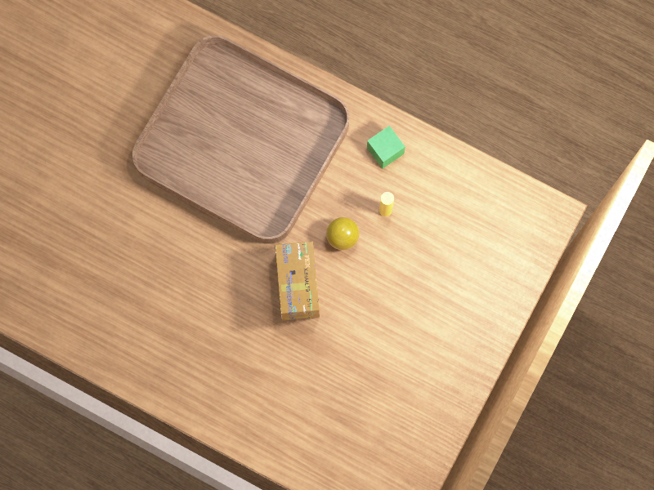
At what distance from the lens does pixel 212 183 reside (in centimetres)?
268.5

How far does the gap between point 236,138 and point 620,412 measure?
112.8 centimetres

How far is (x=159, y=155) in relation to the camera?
2695 millimetres

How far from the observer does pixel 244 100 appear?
8.910 ft

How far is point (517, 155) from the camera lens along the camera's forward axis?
341.9cm

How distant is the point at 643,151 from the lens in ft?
7.446

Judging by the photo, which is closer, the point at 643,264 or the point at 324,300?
the point at 324,300

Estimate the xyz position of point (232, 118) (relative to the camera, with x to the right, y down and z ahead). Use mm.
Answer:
(-166, -222, 2709)

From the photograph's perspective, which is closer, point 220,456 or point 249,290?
point 249,290

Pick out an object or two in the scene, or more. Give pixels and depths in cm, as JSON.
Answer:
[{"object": "cylinder", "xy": [386, 203], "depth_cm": 258.9}, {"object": "ball", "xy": [342, 233], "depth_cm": 261.1}]

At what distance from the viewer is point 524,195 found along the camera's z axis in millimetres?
2682

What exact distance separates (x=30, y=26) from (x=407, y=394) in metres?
0.933

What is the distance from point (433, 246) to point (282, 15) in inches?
39.95

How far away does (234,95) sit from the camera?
2717 mm

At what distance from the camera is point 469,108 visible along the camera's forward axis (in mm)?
3442

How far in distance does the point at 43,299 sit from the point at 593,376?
1.268m

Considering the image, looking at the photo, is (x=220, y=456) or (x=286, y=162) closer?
(x=286, y=162)

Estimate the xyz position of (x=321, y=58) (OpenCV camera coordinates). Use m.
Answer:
(-0.012, -0.419, 3.466)
